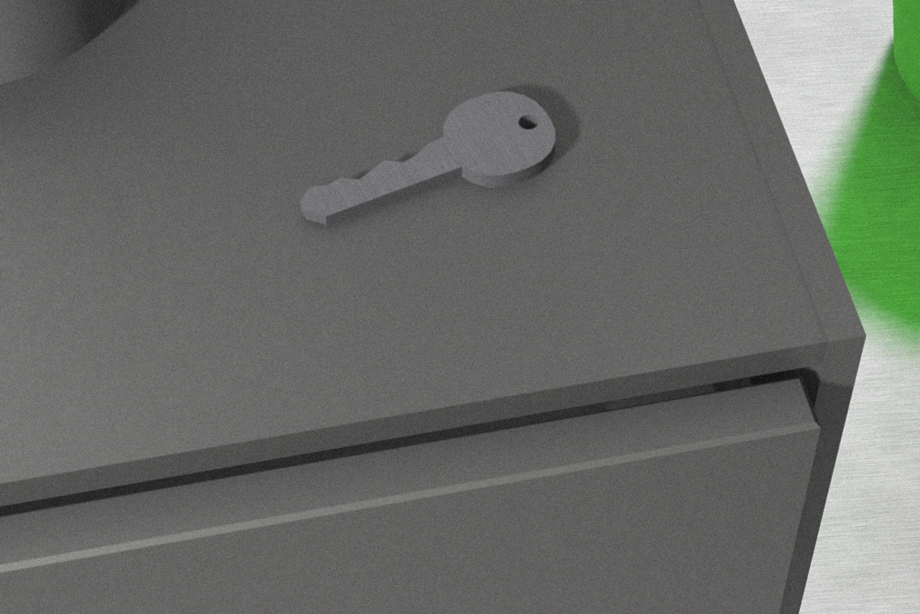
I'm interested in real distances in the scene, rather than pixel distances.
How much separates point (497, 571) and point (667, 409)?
4.9 centimetres

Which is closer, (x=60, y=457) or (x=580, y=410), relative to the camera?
(x=60, y=457)

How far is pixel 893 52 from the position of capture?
85.9 centimetres

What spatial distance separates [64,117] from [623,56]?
117 millimetres

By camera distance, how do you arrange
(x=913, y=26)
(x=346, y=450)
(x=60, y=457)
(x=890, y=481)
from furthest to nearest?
1. (x=913, y=26)
2. (x=890, y=481)
3. (x=346, y=450)
4. (x=60, y=457)

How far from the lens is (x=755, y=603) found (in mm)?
422

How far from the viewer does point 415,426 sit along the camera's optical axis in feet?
1.199

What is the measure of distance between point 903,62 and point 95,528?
22.13 inches

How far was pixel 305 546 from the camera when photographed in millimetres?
368

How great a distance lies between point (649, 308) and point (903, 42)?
49.0cm

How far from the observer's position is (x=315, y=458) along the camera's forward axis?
1.770 feet

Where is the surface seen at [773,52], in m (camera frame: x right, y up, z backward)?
(0.136, 0.111, -0.860)

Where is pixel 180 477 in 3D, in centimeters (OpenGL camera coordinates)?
(-7.6, -4.6, -53.7)

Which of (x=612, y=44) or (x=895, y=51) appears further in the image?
(x=895, y=51)

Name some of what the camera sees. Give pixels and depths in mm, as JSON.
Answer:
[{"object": "key", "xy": [463, 150], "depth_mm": 395}]

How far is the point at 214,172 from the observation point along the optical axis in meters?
0.398

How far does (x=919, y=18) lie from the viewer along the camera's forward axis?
799 mm

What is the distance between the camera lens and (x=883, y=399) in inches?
29.51
